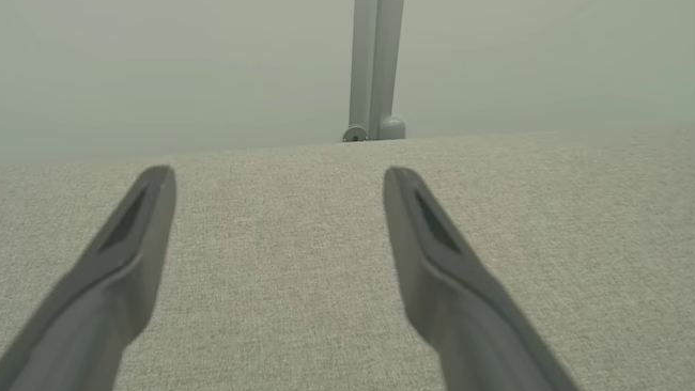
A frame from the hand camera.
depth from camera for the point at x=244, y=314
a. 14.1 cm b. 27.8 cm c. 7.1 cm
b
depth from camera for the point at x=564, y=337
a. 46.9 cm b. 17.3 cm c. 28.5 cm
c
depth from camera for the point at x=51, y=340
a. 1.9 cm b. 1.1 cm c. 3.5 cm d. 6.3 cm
d
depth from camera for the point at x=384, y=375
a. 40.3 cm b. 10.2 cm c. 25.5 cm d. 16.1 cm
c
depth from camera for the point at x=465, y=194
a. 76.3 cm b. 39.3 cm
b
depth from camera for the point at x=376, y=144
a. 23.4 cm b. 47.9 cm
b
